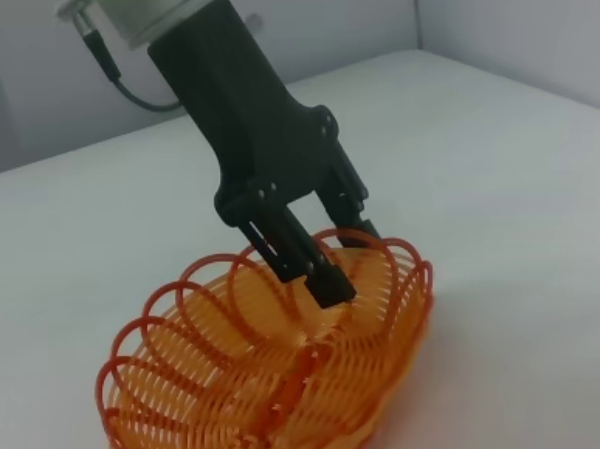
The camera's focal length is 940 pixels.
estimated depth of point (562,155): 24.7 inches
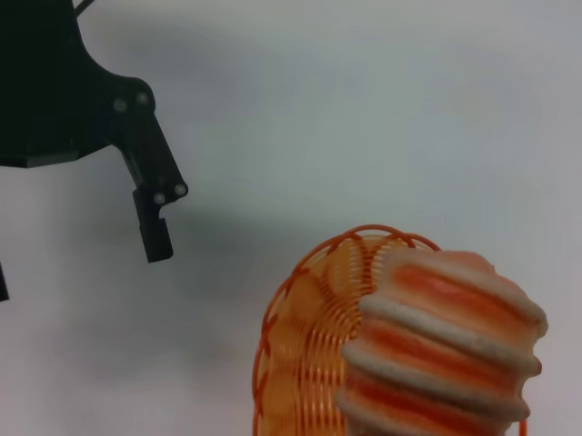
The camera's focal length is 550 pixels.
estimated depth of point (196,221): 13.4 inches
